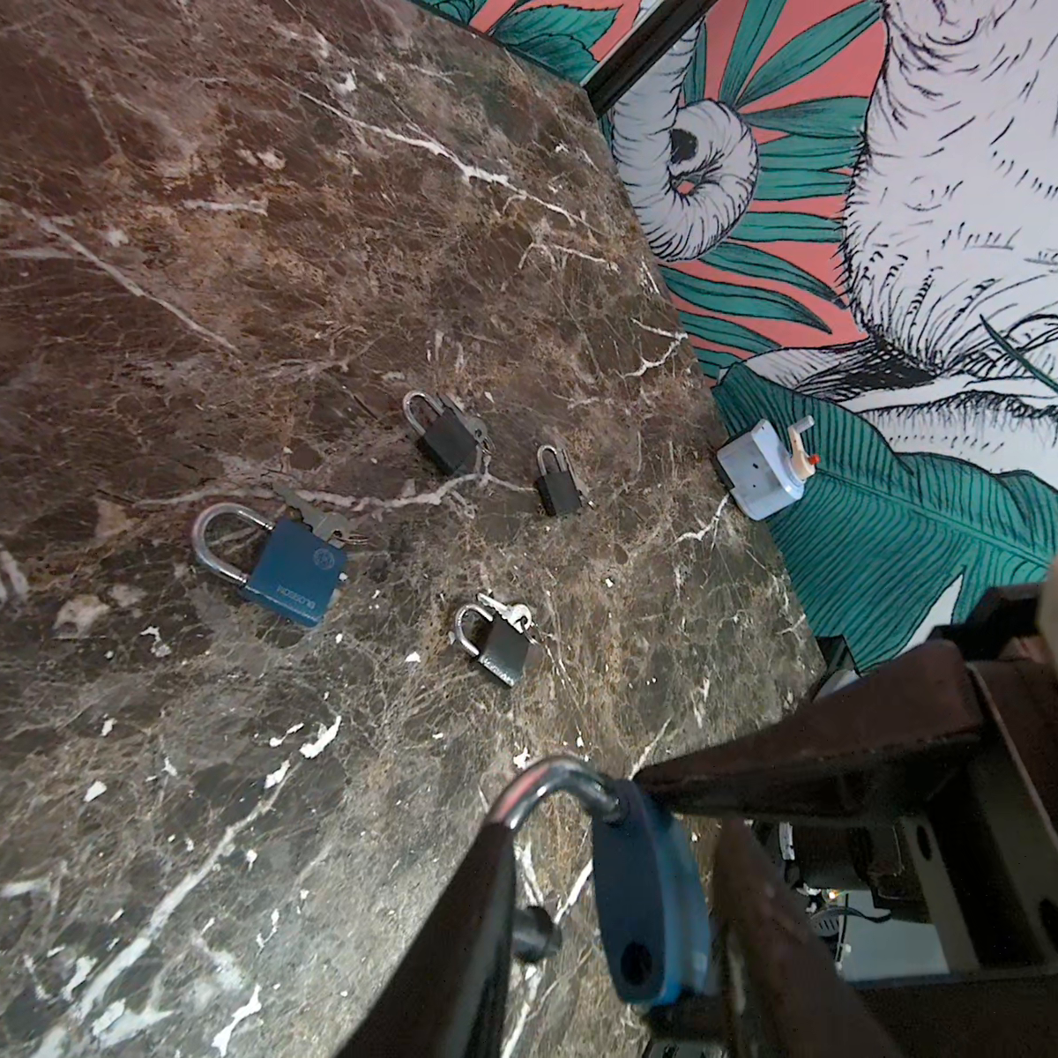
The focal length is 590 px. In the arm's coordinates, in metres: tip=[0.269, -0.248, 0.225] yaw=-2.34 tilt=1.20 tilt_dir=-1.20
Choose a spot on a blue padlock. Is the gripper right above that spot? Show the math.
Blue padlock: pixel (650, 897)
Going straight down, the gripper lands at: (600, 853)
Gap right in the image: about 0.029 m
Gap up in the image: about -0.005 m
Image right, in the arm's axes = (cos(yaw), sin(yaw)) = (cos(-2.34), sin(-2.34)) = (-0.696, -0.718)
Image up, in the arm's axes = (-sin(yaw), cos(yaw)) = (0.718, -0.696)
Move = gap right * image right + gap up * image up = 0.029 * (-0.696, -0.718) + (-0.005) * (0.718, -0.696) = (-0.024, -0.017) m
Goal = tip + move = (0.269, -0.248) + (-0.024, -0.017) = (0.245, -0.265) m
Distance to move = sqrt((-0.024)^2 + (-0.017)^2) = 0.029 m
Lined up (within 0.02 m)? 0.029 >= 0.02, so no
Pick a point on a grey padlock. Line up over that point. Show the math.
Grey padlock: pixel (502, 651)
Going straight down, the gripper lands at: (600, 853)
Gap right in the image: about 0.128 m (measured parallel to the ground, though from here the point appears left of the landing spot)
Gap up in the image: about 0.109 m
Image right, in the arm's axes = (cos(yaw), sin(yaw)) = (cos(-2.34), sin(-2.34)) = (-0.696, -0.718)
Image up, in the arm's axes = (-sin(yaw), cos(yaw)) = (0.718, -0.696)
Move = gap right * image right + gap up * image up = 0.128 * (-0.696, -0.718) + 0.109 * (0.718, -0.696) = (-0.011, -0.168) m
Goal = tip + move = (0.269, -0.248) + (-0.011, -0.168) = (0.258, -0.416) m
Distance to move = sqrt((-0.011)^2 + (-0.168)^2) = 0.168 m
Lined up before the move (within 0.02 m)? 0.168 >= 0.02, so no
